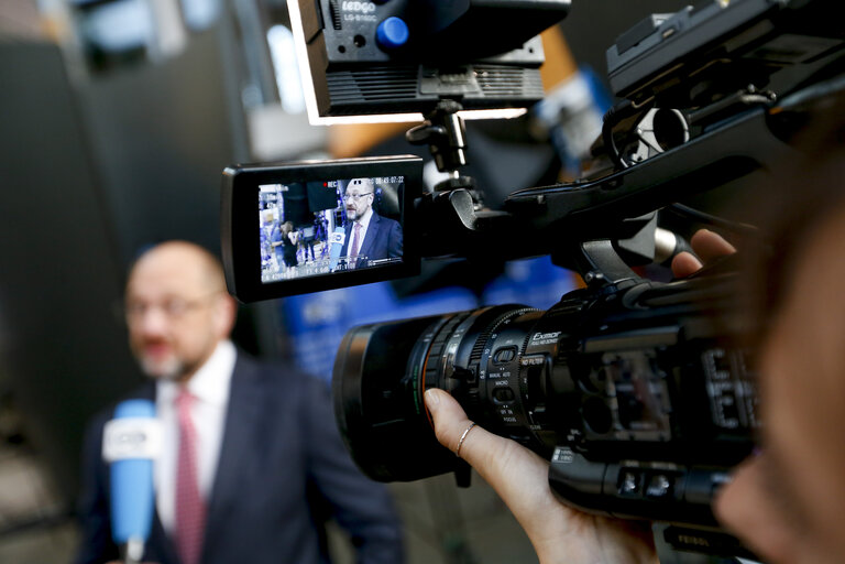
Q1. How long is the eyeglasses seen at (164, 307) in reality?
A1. 14 cm end to end.

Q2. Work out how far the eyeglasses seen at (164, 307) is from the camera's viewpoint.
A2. That's 134 cm.

